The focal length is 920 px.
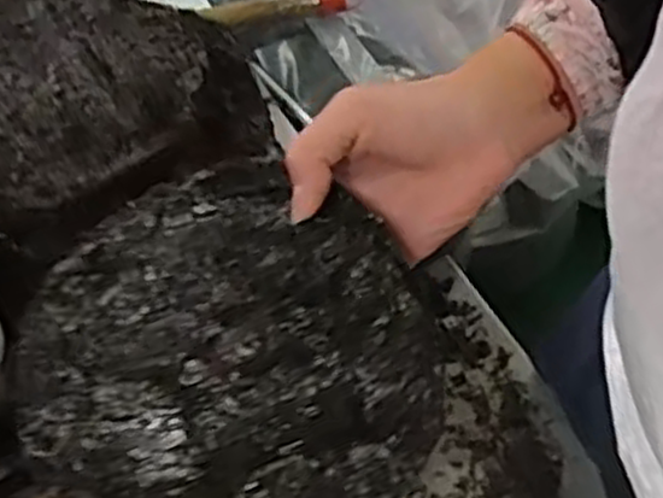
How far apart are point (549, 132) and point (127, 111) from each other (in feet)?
0.904

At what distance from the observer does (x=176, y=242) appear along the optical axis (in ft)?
1.469

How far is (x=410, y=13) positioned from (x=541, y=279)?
60.7cm

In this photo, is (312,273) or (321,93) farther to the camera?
(321,93)

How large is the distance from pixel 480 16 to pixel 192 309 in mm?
810

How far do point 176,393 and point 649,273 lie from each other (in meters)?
0.241

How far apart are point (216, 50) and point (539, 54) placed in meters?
0.308

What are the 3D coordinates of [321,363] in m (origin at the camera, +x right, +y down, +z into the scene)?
(-0.005, 0.054, 0.435)

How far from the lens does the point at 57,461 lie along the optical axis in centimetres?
44.6

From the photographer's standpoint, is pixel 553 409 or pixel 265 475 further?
pixel 553 409

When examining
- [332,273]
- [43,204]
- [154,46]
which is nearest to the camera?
[332,273]

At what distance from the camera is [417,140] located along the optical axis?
0.429m

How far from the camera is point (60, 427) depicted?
1.467 ft

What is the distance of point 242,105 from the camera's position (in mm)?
648

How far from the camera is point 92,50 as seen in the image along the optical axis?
62.6 cm

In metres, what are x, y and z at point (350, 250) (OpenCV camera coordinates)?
(0.009, 0.001, 0.426)

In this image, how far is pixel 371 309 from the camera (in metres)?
0.425

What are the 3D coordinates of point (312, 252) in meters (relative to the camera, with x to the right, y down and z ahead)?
(-0.009, 0.002, 0.432)

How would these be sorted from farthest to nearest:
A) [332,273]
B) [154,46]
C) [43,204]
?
[154,46] → [43,204] → [332,273]

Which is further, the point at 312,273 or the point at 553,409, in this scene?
the point at 553,409

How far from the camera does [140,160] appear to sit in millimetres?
572

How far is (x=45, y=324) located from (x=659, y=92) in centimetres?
30.5

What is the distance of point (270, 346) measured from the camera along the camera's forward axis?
43.8 cm
